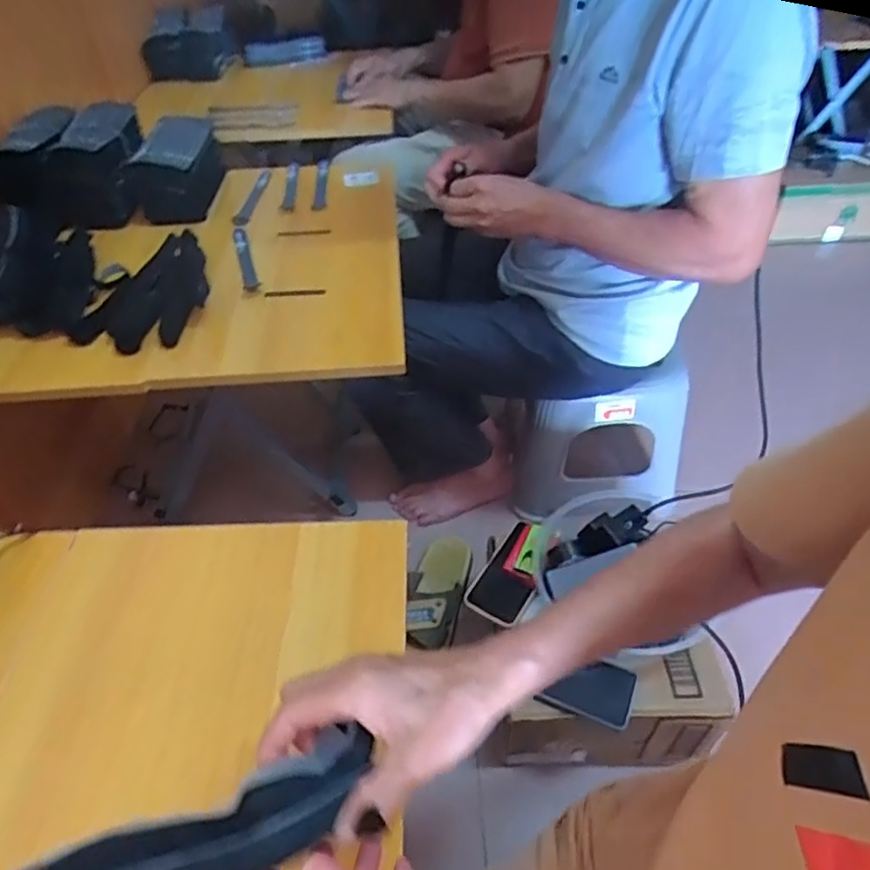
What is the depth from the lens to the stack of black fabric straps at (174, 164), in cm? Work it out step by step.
Opposite edges: (174, 116), (174, 224)
Actual size parallel to the image plane ≈ 17.2 cm
Size in the image = 224 - 116 = 108 px
Focal length ≈ 620 px
Distance = focal length × actual size / size in the image = 620 × 17.2 / 108 = 98.7 cm
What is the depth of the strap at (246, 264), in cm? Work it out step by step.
Opposite edges: (239, 226), (253, 293)
Actual size parallel to the image plane ≈ 9.7 cm
Size in the image = √((253 - 239)² + (293 - 226)²) = 68 px
Distance = focal length × actual size / size in the image = 620 × 9.7 / 68 = 88.4 cm
